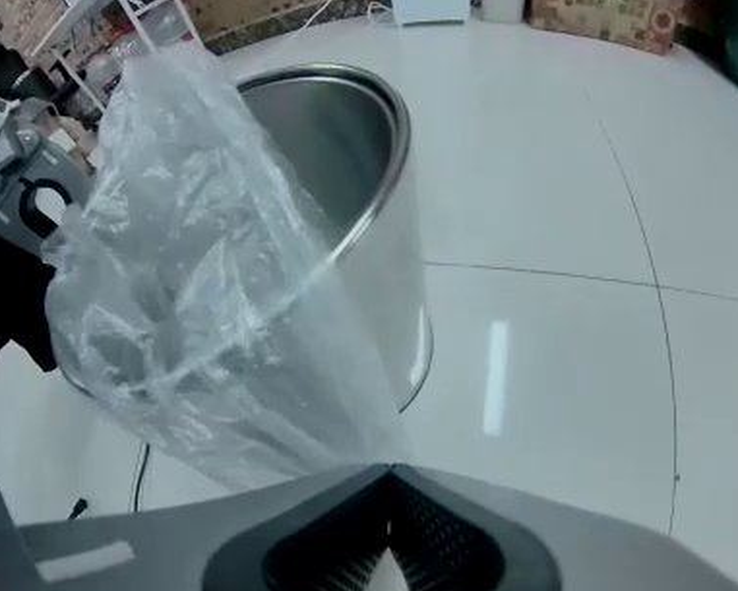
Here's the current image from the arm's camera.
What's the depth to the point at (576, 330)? Maybe 34.3 cm.
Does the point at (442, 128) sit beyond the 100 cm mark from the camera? no
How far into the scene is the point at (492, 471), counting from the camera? The depth is 29.0 cm.
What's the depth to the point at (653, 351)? Looks like 29.8 cm.
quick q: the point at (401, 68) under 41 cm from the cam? no
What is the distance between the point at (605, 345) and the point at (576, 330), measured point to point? Around 4.7 cm.
